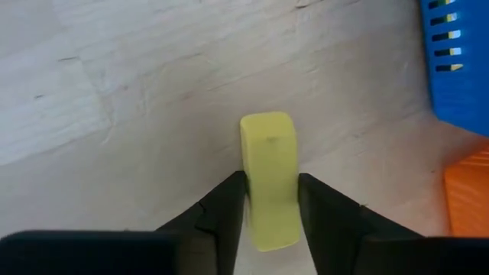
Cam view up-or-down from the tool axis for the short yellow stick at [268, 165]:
up
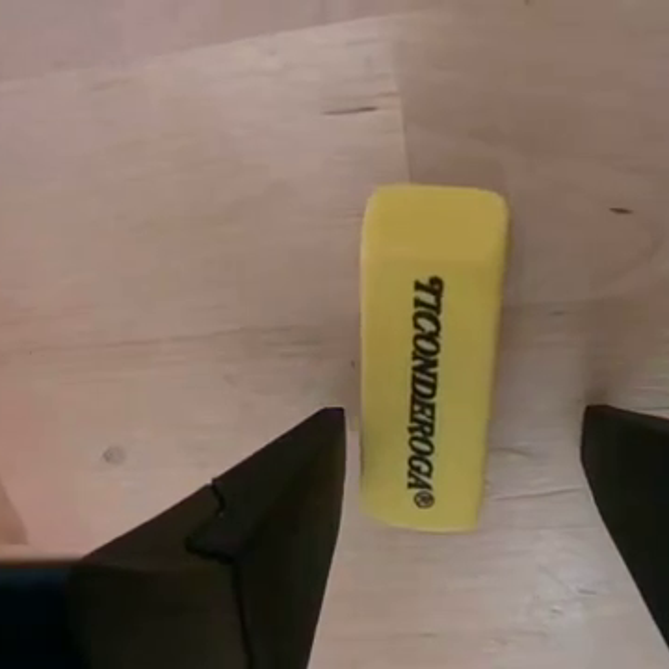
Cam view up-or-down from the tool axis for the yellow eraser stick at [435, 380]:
up
